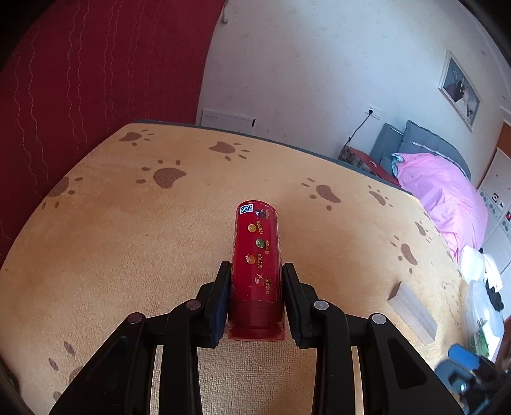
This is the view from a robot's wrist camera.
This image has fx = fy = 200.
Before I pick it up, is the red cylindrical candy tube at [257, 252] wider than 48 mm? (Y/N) N
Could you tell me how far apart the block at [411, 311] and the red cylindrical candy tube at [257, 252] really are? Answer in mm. 190
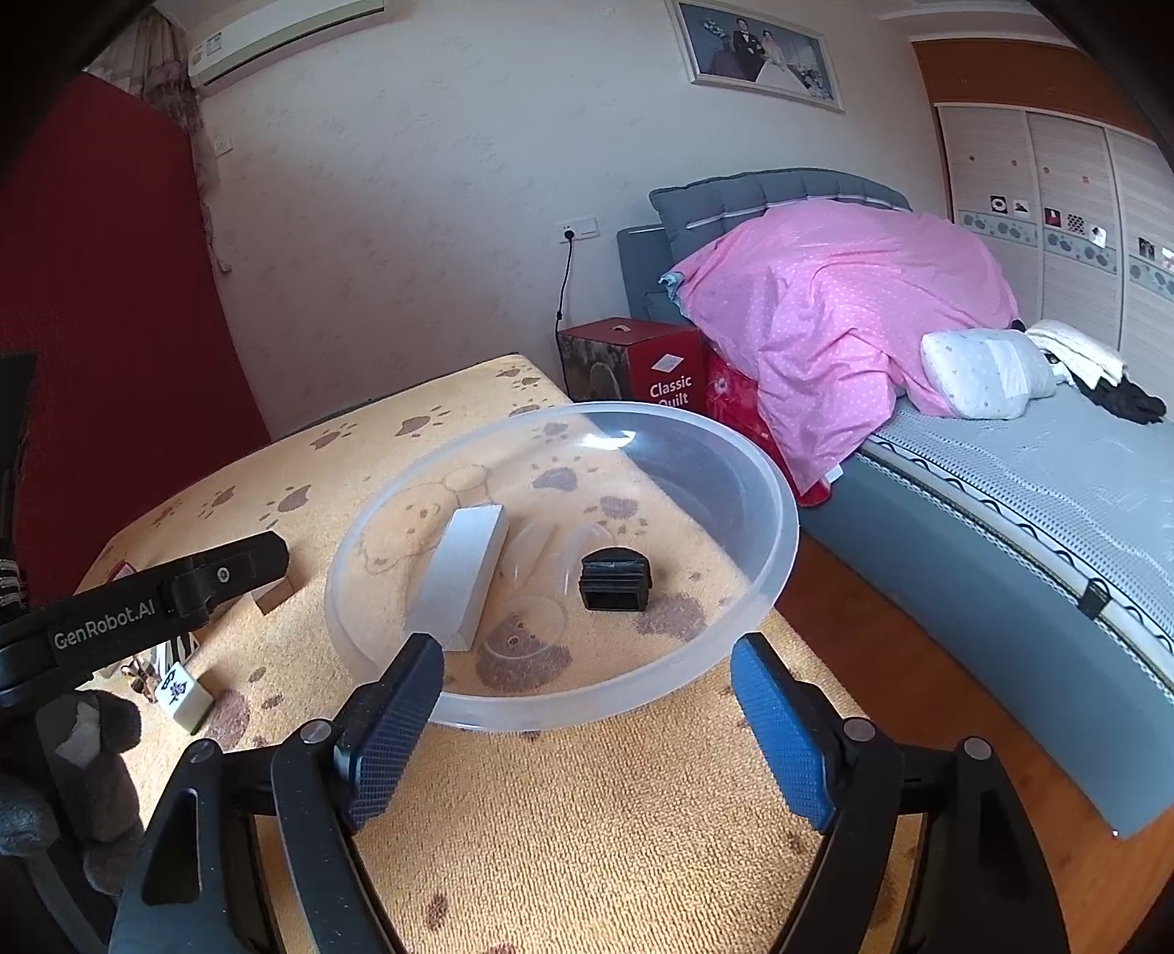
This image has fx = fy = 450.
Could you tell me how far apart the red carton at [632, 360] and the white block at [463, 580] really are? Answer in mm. 1206
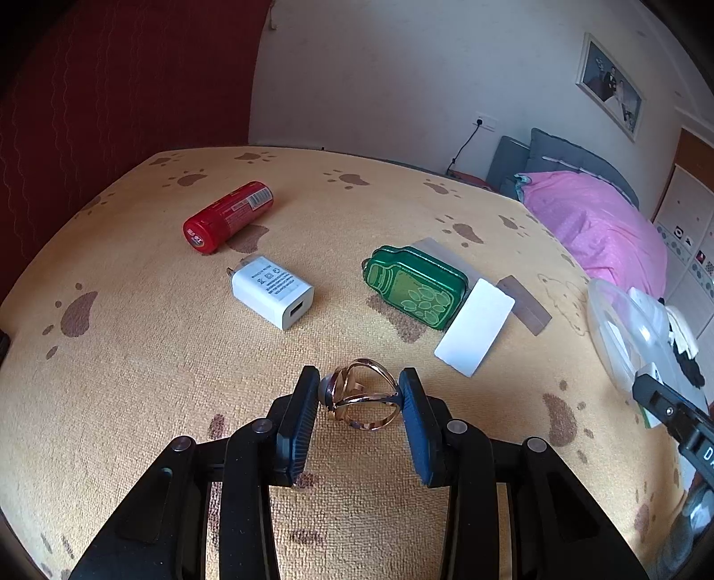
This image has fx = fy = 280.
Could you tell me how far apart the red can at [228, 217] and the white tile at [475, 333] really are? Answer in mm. 199
